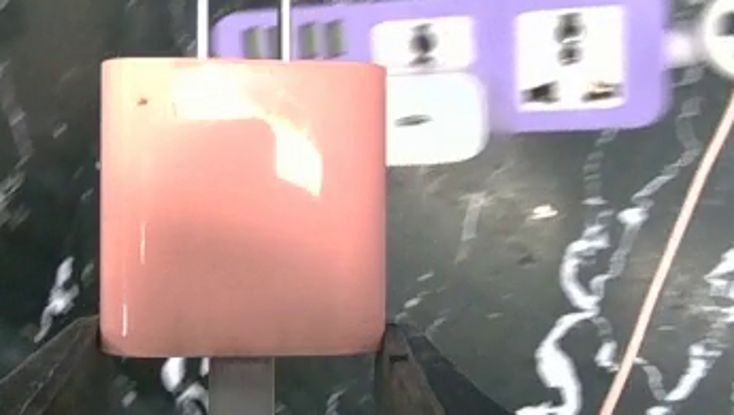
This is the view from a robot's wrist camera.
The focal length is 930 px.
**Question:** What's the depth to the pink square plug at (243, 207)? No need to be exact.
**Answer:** 0.13 m, roughly.

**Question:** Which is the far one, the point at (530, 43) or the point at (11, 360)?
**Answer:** The farther one is the point at (11, 360).

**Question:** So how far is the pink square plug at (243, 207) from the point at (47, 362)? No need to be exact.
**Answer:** roughly 0.03 m

